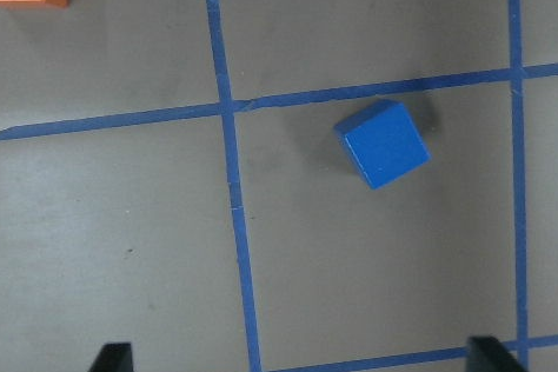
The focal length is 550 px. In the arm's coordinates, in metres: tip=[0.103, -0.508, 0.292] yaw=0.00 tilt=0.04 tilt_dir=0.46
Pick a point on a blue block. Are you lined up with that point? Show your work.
Blue block: pixel (379, 137)
Spot straight below the gripper: (259, 190)
Offset right in the picture: about 0.086 m
Offset up in the picture: about 0.046 m
Picture right, in the arm's axes = (cos(yaw), sin(yaw)) = (cos(0.00), sin(0.00)) = (1.000, 0.000)
Picture up, in the arm's axes = (-sin(yaw), cos(yaw)) = (0.000, 1.000)
Move = offset right * picture right + offset up * picture up = 0.086 * (1.000, 0.000) + 0.046 * (0.000, 1.000) = (0.086, 0.046) m
Target = tip + move = (0.103, -0.508) + (0.086, 0.046) = (0.189, -0.462) m
Distance to move = sqrt(0.086^2 + 0.046^2) = 0.098 m
Lined up (within 0.02 m)? 0.098 >= 0.02, so no
